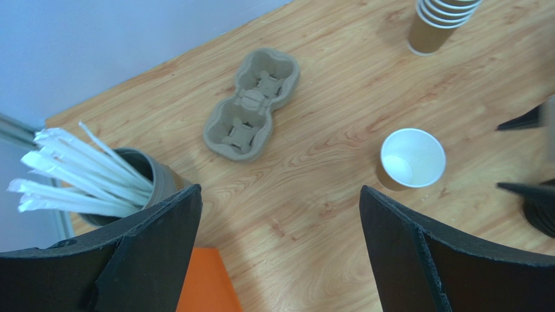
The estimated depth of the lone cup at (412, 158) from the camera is 0.460 meters.
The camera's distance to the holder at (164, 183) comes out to 0.371 meters.
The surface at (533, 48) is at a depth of 0.538 meters.
